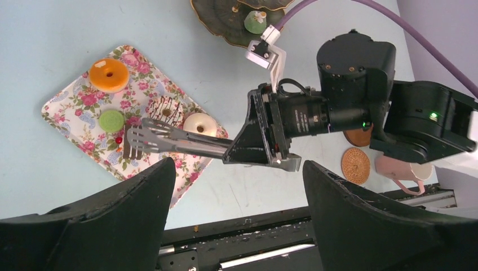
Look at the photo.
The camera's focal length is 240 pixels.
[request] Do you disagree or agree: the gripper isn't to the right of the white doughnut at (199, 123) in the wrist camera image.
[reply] disagree
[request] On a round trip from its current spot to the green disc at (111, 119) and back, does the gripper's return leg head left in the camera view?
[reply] no
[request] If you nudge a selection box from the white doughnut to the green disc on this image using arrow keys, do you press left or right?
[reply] left
